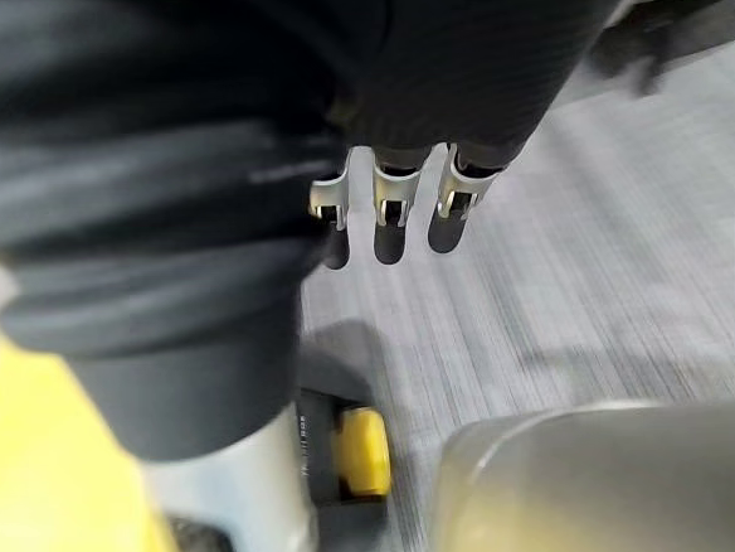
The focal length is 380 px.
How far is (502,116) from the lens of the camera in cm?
6.2

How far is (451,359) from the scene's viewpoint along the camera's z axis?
572 mm

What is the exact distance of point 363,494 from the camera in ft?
1.646

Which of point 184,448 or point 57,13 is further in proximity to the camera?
point 184,448

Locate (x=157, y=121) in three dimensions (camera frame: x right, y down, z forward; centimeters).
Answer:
(-2.1, -1.6, 3.9)

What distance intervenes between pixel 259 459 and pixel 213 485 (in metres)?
0.015

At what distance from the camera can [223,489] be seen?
8.8 cm

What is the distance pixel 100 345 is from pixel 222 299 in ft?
0.056

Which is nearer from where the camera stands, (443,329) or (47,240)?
(47,240)

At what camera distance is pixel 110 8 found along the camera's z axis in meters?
0.033

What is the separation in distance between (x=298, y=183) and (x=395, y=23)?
2.1 centimetres

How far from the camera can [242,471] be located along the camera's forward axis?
8.3cm

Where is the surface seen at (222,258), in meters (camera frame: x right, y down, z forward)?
(-0.018, -0.002, 0.048)

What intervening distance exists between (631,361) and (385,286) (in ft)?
1.203

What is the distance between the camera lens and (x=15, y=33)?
3.3 centimetres

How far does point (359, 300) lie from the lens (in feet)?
2.251

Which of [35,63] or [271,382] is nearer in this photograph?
[35,63]

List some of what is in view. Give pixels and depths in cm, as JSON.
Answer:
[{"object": "pedal", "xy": [361, 451], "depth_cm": 52.2}]
